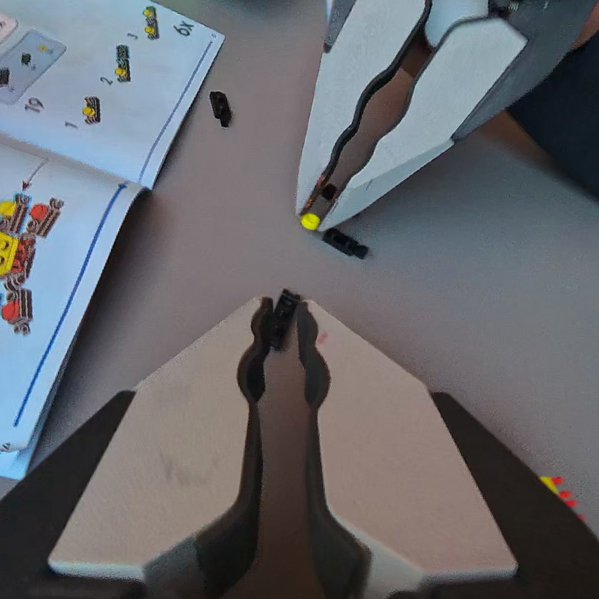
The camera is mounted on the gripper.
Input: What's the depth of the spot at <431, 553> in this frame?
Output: Roughly 6.3 centimeters from the viewpoint.
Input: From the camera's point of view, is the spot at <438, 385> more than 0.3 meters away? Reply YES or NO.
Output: NO
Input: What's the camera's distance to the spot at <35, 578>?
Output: The spot at <35, 578> sits about 5.8 centimeters away.
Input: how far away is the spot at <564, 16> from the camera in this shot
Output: It's roughly 18.5 centimeters from the lens.
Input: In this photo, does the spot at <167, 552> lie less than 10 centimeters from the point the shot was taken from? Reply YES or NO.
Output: YES
